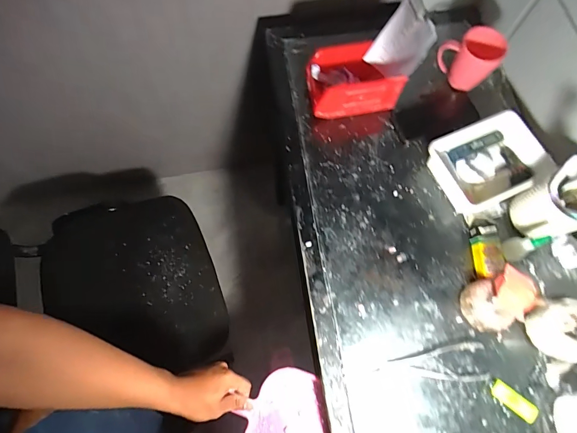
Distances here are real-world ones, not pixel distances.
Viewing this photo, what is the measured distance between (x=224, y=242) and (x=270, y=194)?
0.835ft

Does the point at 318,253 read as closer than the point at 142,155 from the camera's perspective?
Yes

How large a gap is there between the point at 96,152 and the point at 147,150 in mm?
168

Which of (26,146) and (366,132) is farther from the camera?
(26,146)

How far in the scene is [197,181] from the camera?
4.570ft

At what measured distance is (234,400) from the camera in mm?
552

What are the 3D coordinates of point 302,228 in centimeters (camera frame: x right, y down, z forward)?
(2.6, 2.1, 63.6)

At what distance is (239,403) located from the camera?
1.813 ft

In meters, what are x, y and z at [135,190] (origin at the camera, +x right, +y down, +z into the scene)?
(-0.596, -0.103, 1.377)

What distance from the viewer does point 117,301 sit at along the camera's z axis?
35.35 inches

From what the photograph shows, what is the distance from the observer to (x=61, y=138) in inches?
45.68

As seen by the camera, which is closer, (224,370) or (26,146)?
(224,370)

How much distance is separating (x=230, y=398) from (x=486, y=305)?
1.390ft

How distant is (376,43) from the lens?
64.8 centimetres

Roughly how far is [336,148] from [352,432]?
47.8cm

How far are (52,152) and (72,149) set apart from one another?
0.196 ft

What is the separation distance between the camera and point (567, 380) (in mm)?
524

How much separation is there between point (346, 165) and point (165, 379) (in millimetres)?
465

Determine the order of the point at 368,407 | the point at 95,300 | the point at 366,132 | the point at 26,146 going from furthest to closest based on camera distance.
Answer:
the point at 26,146, the point at 95,300, the point at 366,132, the point at 368,407

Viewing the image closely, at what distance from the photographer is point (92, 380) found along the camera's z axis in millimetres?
406

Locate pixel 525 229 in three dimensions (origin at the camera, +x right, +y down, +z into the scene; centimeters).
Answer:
(40.6, 2.2, 60.7)

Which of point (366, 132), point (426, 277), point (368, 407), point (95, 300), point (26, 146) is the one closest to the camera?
point (368, 407)

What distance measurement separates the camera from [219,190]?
140.4 centimetres
